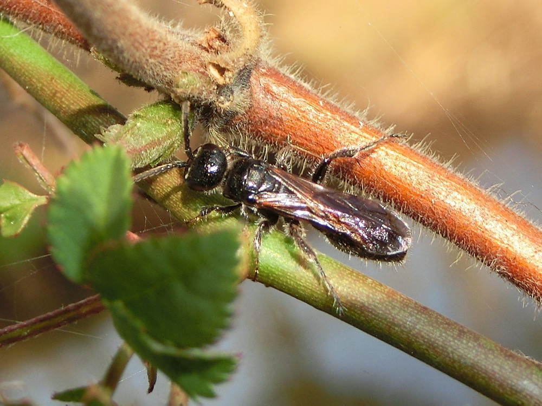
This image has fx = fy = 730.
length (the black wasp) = 1.2 centimetres
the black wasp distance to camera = 3.2 centimetres
